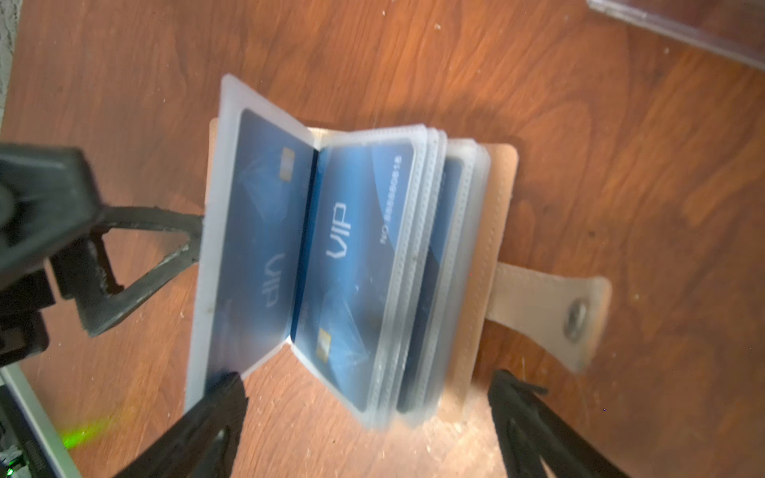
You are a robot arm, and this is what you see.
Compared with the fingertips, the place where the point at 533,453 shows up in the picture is lower.
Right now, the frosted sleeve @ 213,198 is 7.7 centimeters from the gripper tips.
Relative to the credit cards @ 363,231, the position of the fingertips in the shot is lower.
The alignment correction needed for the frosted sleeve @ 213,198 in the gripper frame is 4.2 centimeters to the left and 6.4 centimeters up.
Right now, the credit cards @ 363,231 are 5.2 centimeters from the gripper tips.
